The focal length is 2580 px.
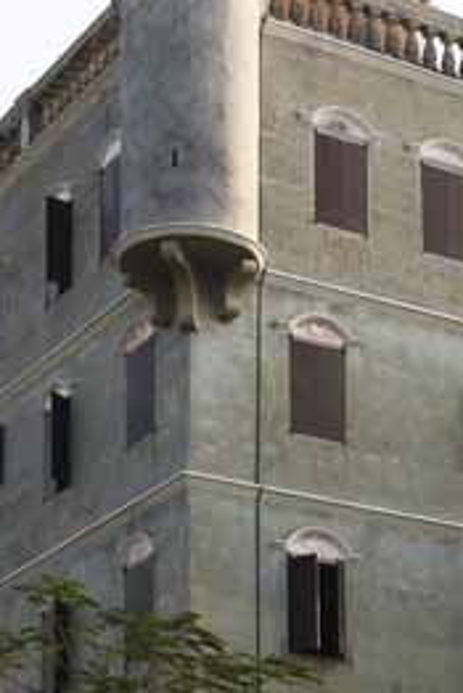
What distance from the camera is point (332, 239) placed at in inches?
1248

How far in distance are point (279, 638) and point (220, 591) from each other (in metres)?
0.97

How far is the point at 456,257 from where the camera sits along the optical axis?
108ft

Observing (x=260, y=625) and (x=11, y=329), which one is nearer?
(x=260, y=625)

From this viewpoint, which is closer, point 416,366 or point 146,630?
point 146,630

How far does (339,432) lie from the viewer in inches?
1223

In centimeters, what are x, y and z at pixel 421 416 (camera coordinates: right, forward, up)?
(235, 3183, -86)

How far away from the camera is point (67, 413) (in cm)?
3278

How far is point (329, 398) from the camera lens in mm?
31057

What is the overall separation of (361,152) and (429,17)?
243 centimetres

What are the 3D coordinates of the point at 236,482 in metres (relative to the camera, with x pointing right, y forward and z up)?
(0.06, 29.81, -1.57)

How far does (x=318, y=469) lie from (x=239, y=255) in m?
2.78

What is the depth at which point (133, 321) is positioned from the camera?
103ft

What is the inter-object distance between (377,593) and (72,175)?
7075 millimetres

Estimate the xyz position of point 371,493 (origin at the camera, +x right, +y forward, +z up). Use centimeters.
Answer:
(169, 3104, -177)

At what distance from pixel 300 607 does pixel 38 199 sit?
765cm

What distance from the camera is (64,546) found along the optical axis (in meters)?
32.3

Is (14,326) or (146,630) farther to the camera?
(14,326)

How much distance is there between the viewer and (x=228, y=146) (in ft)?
99.0

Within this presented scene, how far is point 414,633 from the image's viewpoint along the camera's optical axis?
3102 cm

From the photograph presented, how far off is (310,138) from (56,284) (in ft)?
13.4
